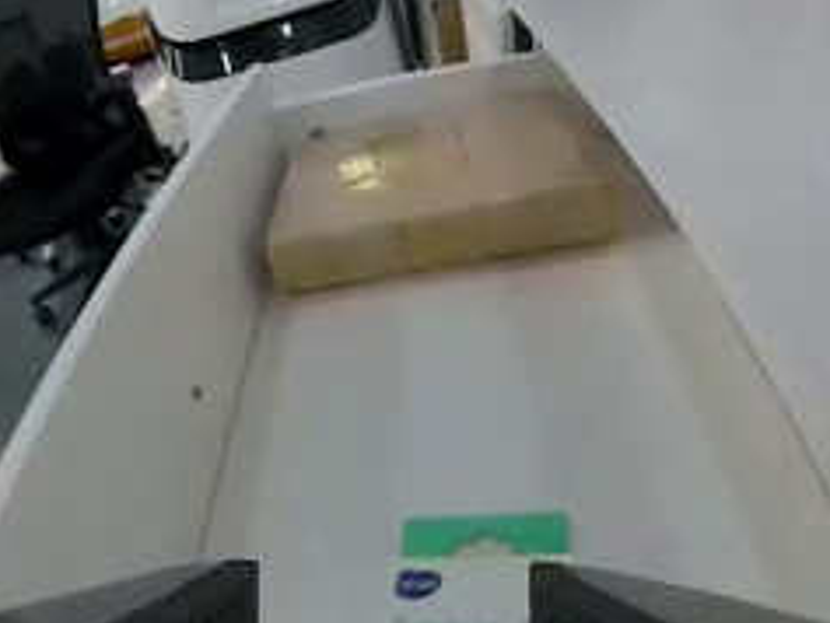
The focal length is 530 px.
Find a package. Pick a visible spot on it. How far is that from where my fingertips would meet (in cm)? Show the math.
Where the fingertips would meet: pixel (373, 561), depth ≈ 10.7 cm
Package: pixel (488, 180), depth ≈ 32.6 cm
Forward = object depth - fingertip depth = 32.6 - 10.7 = 21.9 cm
Right of the fingertips ≈ 5.8 cm
Down from the fingertips ≈ -13.6 cm
Distance = √(forward² + right² + down²) = √(21.9² + 5.8² + (-13.6)²) = 26.4 cm
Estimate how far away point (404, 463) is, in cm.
24.5
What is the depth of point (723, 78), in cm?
22.3
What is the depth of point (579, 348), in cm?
27.2
